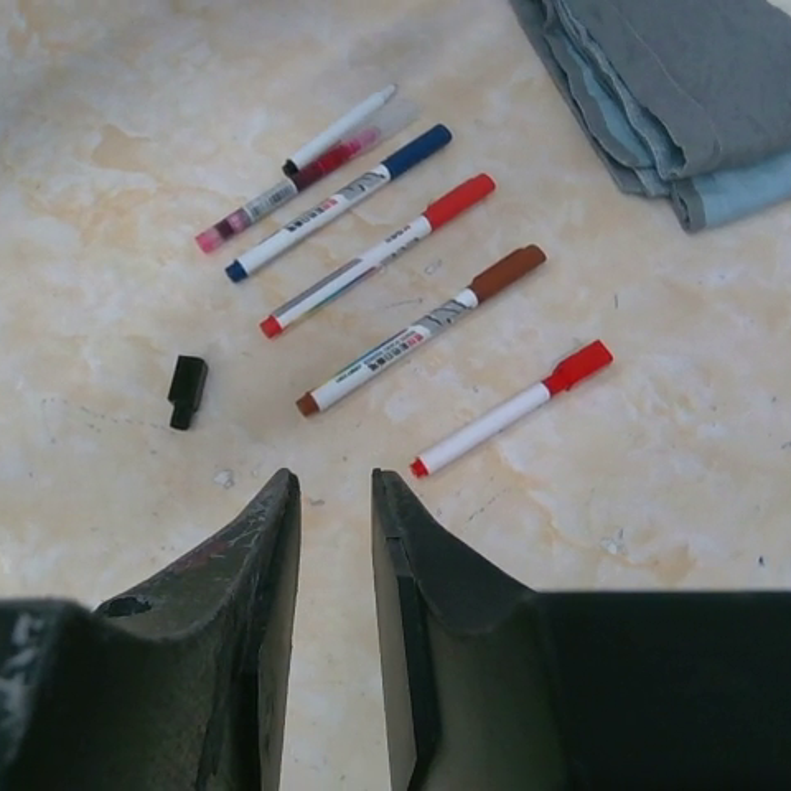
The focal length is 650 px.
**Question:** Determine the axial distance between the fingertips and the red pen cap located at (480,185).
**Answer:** 216 mm.

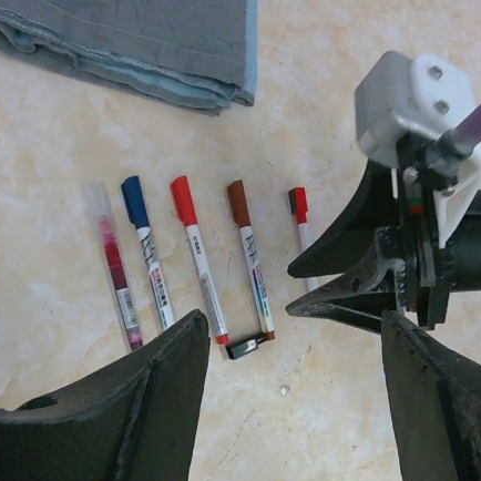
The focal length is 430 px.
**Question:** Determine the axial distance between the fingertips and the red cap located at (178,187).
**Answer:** 193 mm.

